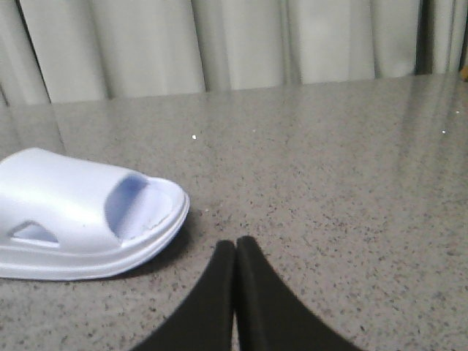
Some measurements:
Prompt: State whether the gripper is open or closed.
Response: It looks closed.

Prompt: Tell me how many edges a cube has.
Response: A cube has twelve edges.

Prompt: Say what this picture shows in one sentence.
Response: A pale slipper-like object lies on a speckled surface, with dark gripper fingers at the bottom of the view.

Prompt: How far is the slipper @ column 72, row 215 from the end effector fingertips (cm)? Roughly is fine. Number only.
Response: 14

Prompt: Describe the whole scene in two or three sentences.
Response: A speckled, grey-brown surface fills most of the view, with a pale, slipper-like object at the left. Behind the surface is a light backdrop with vertical folds or panels. The dark tip of a gripper points into the scene from the bottom.

